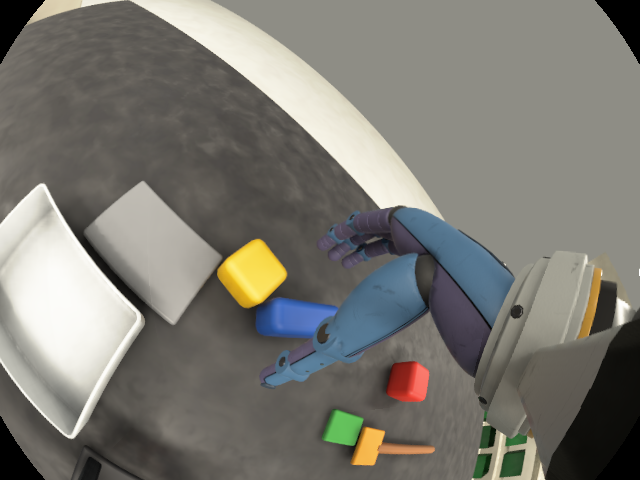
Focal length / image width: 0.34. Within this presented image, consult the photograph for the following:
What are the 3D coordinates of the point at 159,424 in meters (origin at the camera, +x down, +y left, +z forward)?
(0.161, 0.140, 0.105)

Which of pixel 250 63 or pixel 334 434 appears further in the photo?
pixel 250 63

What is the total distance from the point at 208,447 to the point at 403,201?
3.17 meters

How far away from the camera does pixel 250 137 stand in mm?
321

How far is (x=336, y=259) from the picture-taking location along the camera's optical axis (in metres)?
0.23

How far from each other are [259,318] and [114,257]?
0.507 ft

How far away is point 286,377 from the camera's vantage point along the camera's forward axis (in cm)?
11.8

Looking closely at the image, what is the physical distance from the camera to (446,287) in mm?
66

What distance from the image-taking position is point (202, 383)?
0.498 ft

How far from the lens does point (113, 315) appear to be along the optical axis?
0.12 metres

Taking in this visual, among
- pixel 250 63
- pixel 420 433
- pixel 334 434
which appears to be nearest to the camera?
pixel 334 434

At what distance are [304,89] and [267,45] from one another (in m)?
1.35

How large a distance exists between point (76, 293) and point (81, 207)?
0.286ft

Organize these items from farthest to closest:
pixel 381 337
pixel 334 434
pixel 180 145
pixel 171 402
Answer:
pixel 180 145
pixel 334 434
pixel 171 402
pixel 381 337

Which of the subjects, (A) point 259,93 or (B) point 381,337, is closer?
(B) point 381,337

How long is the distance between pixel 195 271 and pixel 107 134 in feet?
0.72

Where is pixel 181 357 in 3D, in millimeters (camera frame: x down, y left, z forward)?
(106, 125, 151)

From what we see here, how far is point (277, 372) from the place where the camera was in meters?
0.12

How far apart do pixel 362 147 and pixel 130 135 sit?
2942mm

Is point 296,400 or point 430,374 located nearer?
point 296,400

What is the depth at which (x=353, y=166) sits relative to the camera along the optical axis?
2317 mm

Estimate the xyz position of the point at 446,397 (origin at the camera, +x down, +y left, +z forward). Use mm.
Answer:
(410, -329, 402)

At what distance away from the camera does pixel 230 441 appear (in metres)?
0.14
